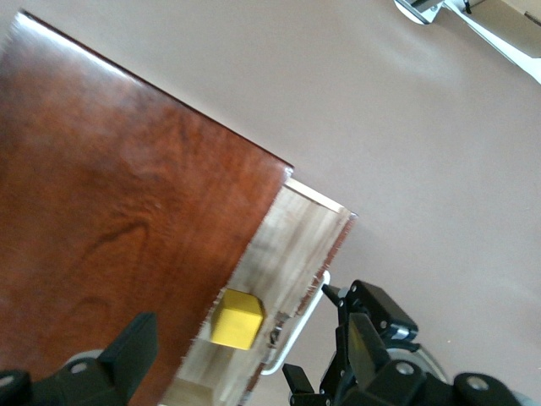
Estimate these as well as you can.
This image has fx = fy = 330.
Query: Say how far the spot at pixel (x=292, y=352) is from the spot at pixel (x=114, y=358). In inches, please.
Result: 21 inches
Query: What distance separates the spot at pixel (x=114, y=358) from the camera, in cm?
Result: 11 centimeters
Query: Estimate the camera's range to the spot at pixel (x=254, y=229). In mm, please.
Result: 322 millimeters
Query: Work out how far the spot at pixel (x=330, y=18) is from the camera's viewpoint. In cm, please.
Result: 49 centimeters
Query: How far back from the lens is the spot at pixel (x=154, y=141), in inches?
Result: 12 inches
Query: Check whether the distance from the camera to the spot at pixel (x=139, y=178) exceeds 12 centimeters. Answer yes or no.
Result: Yes
